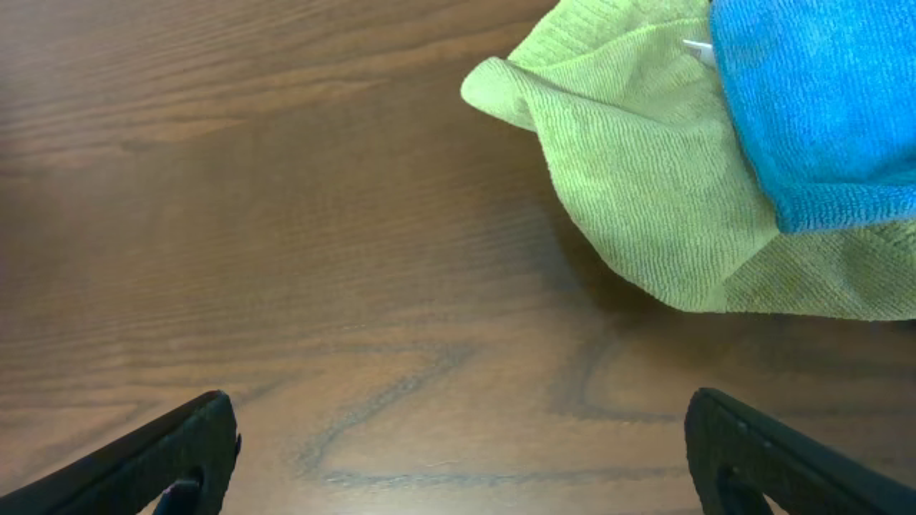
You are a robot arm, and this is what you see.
1. Need to align with the blue cloth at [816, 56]: what's my horizontal and vertical correction?
15.2 centimeters right, 6.7 centimeters up.
2. Forward gap along the approach axis between gripper tips and the blue cloth?
14.1 centimeters.
